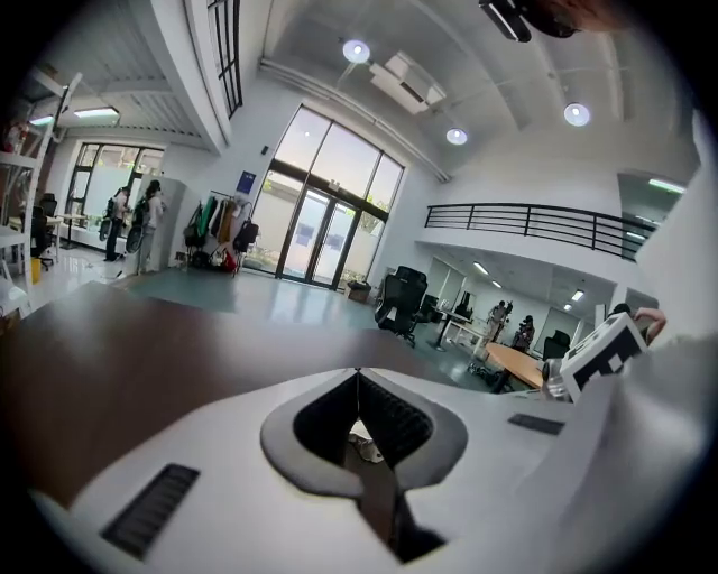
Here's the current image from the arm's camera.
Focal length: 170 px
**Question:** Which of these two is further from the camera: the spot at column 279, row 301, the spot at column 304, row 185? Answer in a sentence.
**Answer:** The spot at column 304, row 185 sits farther back.

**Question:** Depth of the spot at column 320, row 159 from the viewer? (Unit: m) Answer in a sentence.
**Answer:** That's 3.54 m.

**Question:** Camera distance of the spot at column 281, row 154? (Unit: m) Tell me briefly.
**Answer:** 3.08 m.

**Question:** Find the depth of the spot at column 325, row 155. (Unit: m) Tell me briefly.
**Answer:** 3.56 m or so.

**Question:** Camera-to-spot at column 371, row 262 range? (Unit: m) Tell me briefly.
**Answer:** Roughly 5.04 m from the viewpoint.

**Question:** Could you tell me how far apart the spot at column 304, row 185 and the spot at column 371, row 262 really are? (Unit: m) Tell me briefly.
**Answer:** About 2.81 m apart.

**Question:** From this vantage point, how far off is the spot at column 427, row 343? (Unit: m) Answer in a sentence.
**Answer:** I'd say 3.14 m.

